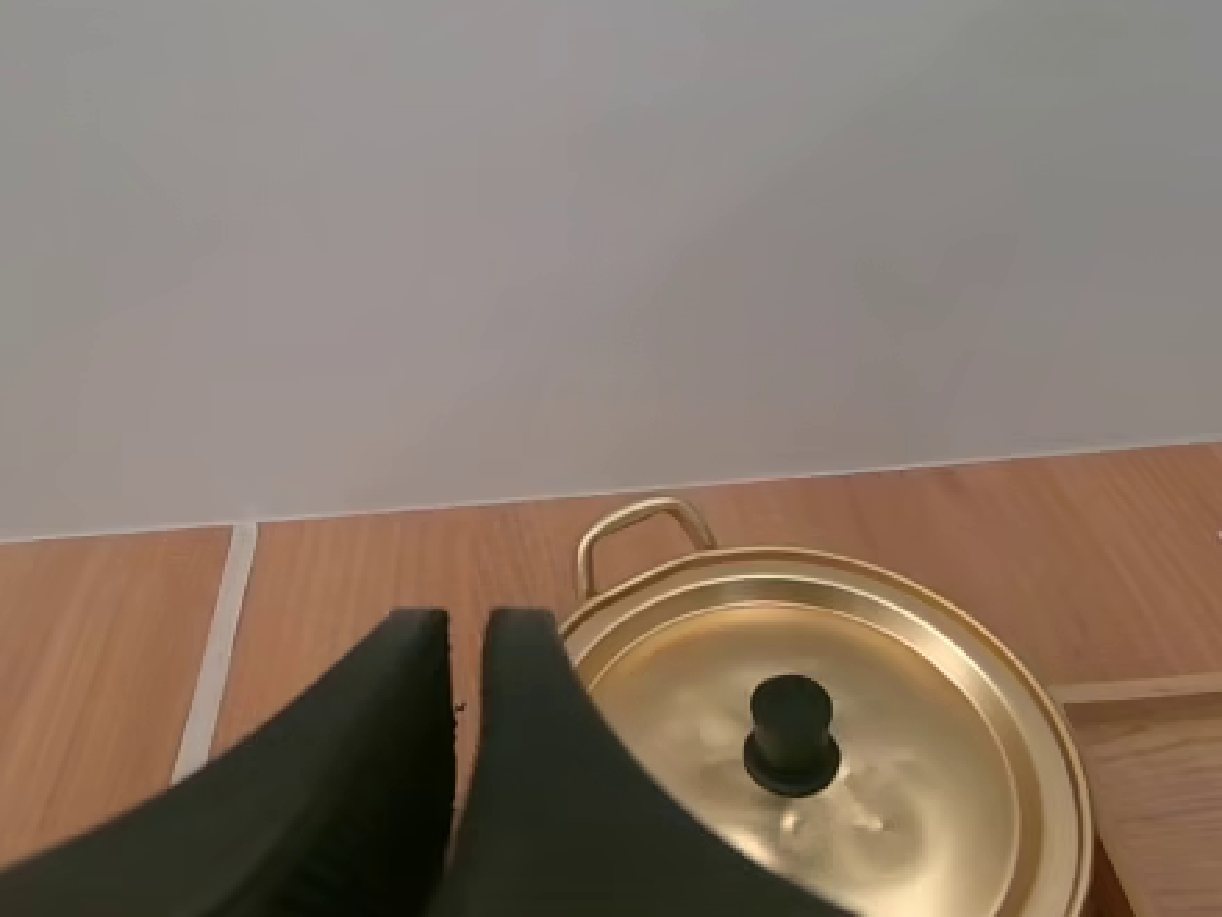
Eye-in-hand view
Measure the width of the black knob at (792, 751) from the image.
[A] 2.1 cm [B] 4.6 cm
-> A
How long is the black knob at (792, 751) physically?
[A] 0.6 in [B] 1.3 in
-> B
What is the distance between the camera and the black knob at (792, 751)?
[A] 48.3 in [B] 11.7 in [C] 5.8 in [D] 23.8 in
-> B
